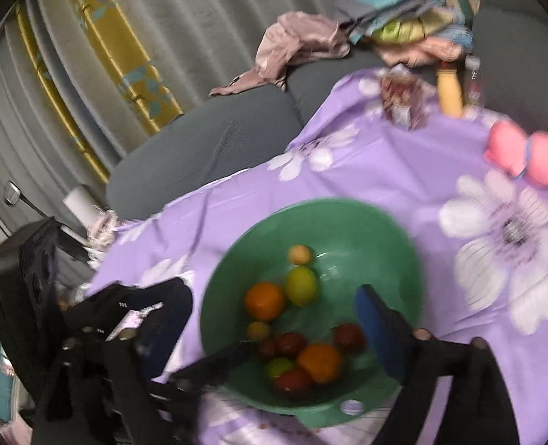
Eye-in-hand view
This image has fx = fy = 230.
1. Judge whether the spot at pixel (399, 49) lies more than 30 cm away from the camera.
Yes.
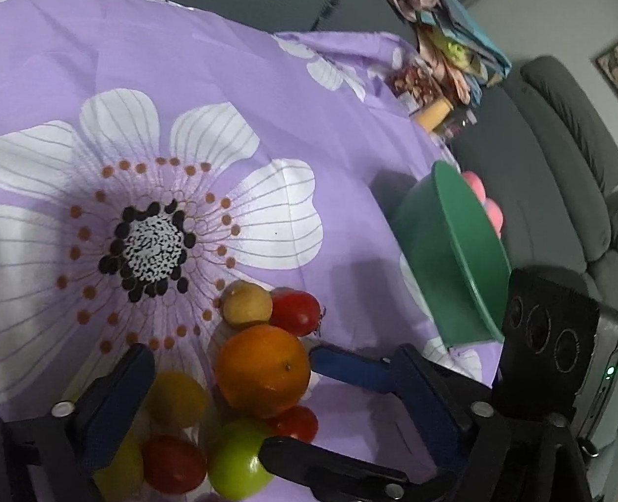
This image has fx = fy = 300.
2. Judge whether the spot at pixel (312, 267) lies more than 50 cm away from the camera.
No.
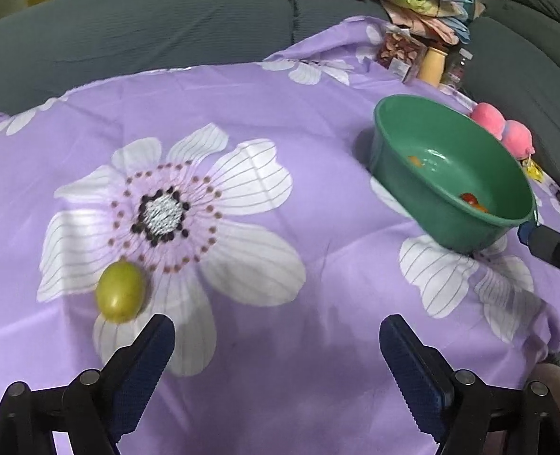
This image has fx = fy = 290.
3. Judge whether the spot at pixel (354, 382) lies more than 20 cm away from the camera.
No.
